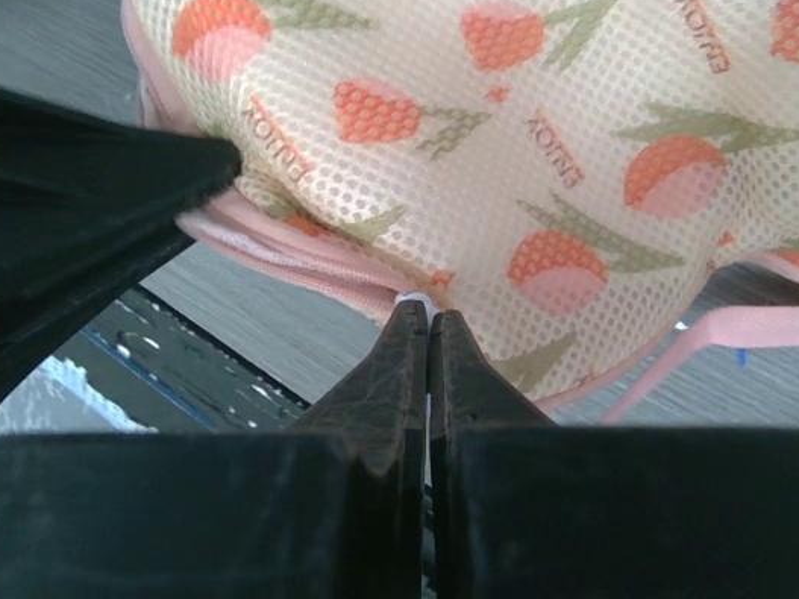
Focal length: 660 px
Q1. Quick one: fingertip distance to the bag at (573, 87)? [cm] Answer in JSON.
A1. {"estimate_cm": 7.3}

